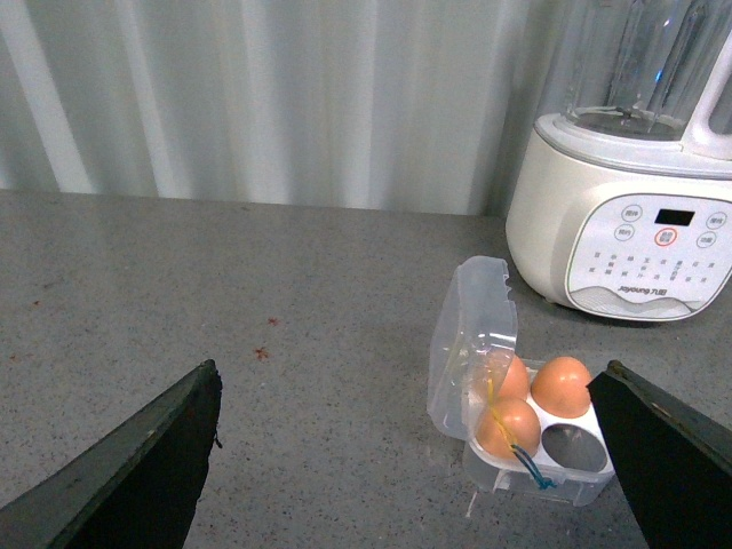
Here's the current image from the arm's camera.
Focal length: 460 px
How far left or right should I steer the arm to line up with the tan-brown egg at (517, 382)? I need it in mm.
Laterally, the tan-brown egg at (517, 382) lies away from the gripper tips by 101 mm to the right.
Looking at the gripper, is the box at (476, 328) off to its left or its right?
Aligning the TCP with the box at (476, 328) requires a shift to the right.
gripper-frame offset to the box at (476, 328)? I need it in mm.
Measured from the fingertips in the tool frame, the box at (476, 328) lies 51 mm to the right, 76 mm down and 122 mm forward.
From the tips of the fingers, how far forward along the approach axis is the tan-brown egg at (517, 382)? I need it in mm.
Looking down the gripper's axis, the fingertips are behind the tan-brown egg at (517, 382) by 169 mm.
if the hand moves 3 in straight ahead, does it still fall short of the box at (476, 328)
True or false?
True
